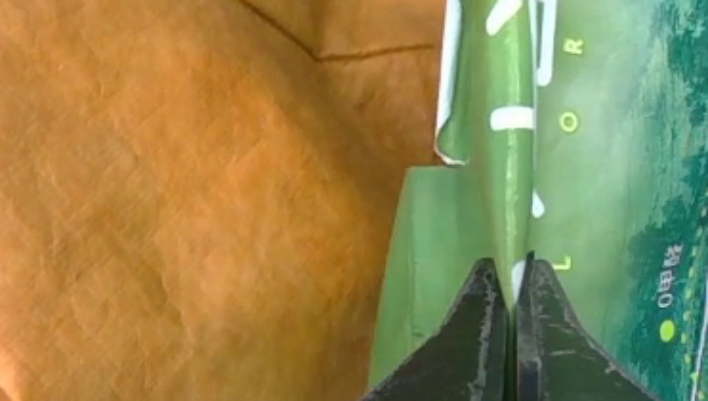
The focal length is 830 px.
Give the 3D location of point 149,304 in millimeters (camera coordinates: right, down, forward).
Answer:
(-41, 21, 184)

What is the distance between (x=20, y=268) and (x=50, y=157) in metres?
0.025

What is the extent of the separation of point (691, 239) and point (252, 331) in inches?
3.94

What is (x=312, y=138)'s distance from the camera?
225mm

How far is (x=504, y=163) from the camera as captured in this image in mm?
119

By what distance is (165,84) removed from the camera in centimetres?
20.8

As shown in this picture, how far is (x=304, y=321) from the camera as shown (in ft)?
0.675

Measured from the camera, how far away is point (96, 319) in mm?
176

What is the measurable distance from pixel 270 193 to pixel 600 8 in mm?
95

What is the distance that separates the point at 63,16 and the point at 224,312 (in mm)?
76

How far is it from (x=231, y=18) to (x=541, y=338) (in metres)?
0.158

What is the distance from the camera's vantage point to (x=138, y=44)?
0.210m

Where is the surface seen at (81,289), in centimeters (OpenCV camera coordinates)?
(-5.2, 1.7, 17.7)

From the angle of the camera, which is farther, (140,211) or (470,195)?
(140,211)

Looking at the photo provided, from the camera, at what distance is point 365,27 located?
0.930 feet

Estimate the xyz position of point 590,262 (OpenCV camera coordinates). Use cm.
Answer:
(4.5, 1.2, 15.3)

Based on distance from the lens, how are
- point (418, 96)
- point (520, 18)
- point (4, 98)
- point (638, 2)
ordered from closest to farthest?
point (520, 18), point (638, 2), point (4, 98), point (418, 96)

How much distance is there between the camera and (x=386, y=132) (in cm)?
27.2

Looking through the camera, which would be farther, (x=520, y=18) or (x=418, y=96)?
(x=418, y=96)

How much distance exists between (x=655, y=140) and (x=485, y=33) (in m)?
0.051

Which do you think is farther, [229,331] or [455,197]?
[229,331]

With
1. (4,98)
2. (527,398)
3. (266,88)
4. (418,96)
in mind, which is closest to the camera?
(527,398)

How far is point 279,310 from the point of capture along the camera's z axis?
0.201 m
